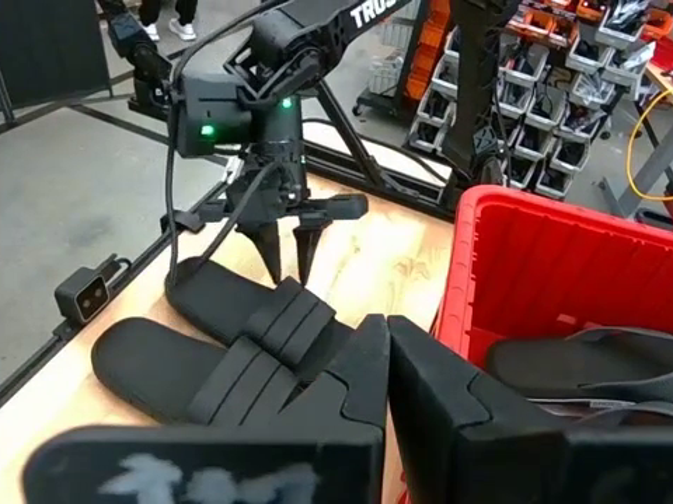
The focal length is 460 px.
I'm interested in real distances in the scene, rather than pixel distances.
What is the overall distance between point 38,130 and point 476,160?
2.265 m

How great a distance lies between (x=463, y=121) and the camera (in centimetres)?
65.3

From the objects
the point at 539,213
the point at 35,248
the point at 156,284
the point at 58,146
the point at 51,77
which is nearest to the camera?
the point at 539,213

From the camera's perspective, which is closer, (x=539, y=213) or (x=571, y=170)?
(x=539, y=213)

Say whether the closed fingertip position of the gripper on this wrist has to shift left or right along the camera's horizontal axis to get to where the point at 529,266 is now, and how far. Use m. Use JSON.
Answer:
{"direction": "right", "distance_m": 0.211}

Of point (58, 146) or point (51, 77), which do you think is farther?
point (51, 77)

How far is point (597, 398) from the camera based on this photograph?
0.451 m

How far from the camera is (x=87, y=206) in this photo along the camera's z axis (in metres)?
1.833

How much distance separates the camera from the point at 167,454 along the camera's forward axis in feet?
0.113

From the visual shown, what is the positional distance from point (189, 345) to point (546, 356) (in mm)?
394

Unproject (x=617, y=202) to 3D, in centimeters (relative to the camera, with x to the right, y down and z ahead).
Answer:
(169.1, -29.8, 269.0)

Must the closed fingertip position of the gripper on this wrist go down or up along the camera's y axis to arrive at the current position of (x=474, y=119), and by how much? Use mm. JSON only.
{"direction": "up", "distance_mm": 206}

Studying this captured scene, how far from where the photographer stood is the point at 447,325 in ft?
1.099

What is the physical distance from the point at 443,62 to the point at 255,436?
97.96 inches

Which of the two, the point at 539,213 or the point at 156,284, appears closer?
the point at 539,213

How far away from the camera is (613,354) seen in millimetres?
481

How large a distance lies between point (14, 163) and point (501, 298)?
7.117 feet

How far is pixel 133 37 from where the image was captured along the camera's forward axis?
75.3 cm

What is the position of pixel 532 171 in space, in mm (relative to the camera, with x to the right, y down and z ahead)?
(996, -410, 2292)

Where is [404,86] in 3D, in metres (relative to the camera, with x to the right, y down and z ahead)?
(0.407, -0.992, 2.705)

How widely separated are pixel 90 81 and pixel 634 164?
332.4 centimetres

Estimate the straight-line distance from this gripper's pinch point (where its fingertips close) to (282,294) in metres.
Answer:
0.411

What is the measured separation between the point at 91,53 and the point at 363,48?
1.947 m

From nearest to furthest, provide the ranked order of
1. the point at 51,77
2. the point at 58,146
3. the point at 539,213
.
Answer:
the point at 539,213
the point at 58,146
the point at 51,77

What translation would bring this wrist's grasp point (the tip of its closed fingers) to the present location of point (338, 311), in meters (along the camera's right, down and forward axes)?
(-0.008, 0.058, 0.480)

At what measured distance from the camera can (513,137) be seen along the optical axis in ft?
7.228

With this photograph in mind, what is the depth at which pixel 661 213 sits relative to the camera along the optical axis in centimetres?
245.9
